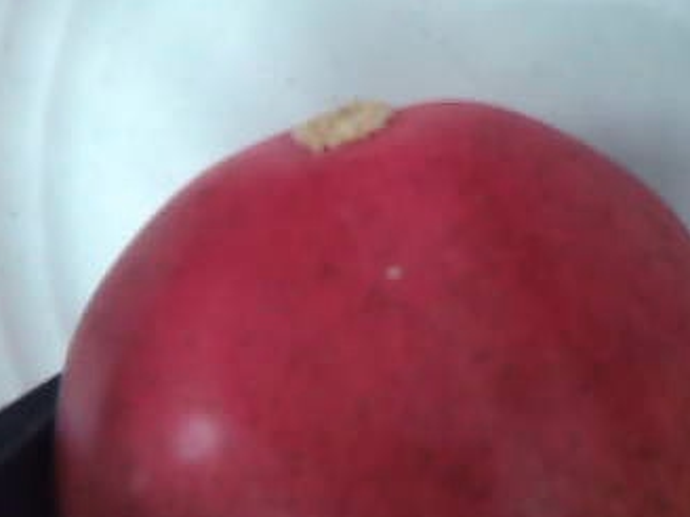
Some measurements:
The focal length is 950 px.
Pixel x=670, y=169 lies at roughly 12.6 centimetres from the camera.
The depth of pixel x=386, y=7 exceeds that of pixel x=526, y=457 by 5.6 centimetres.
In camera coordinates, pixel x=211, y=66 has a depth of 14.0 centimetres.
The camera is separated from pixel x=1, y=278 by 14.6 centimetres.
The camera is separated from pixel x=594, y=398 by 7.7 centimetres.
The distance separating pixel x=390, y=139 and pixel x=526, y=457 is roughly 3.2 centimetres.
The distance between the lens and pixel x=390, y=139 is 8.9 centimetres.
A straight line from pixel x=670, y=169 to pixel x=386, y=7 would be 4.5 centimetres long.
